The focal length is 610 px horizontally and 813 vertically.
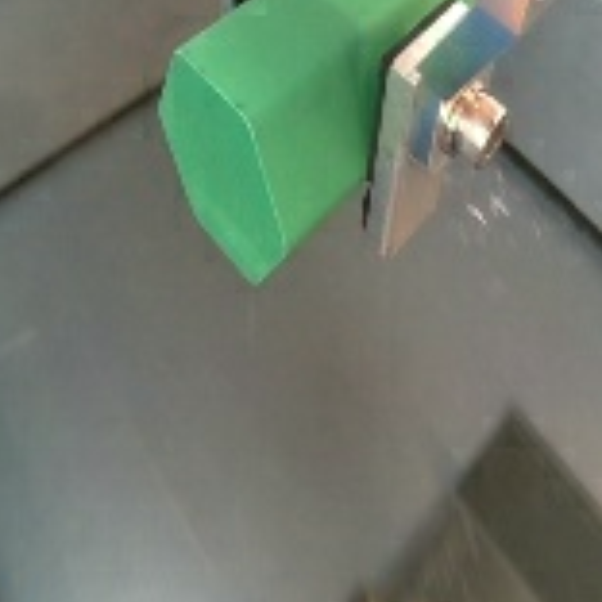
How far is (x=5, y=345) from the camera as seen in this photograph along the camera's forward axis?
0.993 feet

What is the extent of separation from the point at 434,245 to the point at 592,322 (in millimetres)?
89

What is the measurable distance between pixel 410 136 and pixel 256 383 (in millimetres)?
200

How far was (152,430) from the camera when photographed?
29.0 cm

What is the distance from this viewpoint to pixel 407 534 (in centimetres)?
27.8

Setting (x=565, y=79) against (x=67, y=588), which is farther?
(x=565, y=79)

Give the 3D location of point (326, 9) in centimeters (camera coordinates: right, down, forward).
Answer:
(0.5, -4.6, 12.6)

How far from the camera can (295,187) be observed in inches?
4.70

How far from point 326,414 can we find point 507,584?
3.83 inches

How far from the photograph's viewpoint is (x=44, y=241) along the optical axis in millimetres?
329

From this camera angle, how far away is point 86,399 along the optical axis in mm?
294

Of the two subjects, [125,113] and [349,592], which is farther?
[125,113]

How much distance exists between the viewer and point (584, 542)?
25.1cm

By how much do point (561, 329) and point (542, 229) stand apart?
0.165ft

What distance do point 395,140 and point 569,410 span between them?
0.232 metres

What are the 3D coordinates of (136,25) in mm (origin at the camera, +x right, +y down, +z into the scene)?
(-99, -126, 358)

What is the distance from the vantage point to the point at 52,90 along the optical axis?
13.33 inches

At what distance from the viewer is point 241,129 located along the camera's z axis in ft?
0.368

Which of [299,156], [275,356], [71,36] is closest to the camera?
[299,156]

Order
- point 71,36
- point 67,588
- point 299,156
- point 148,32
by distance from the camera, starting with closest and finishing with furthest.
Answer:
point 299,156 < point 67,588 < point 71,36 < point 148,32

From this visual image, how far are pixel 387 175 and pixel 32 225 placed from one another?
0.269m

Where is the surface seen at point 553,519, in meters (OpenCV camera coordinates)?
(0.106, 0.068, 0.257)
